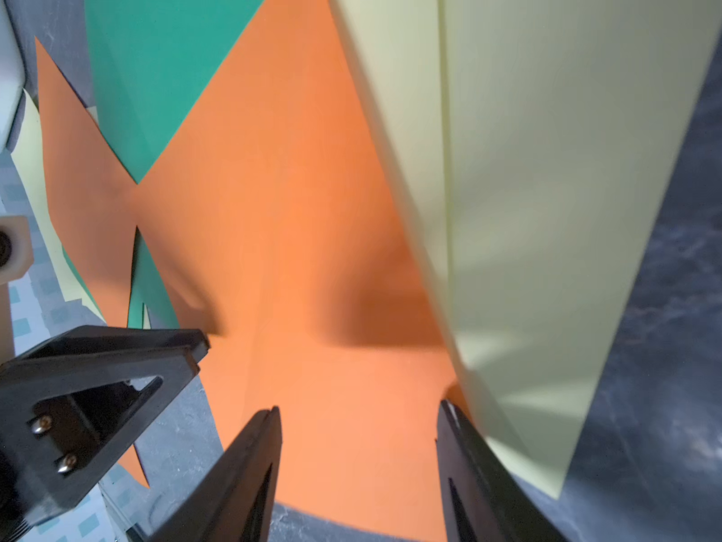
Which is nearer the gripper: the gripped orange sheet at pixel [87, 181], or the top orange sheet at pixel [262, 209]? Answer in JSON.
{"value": "top orange sheet"}

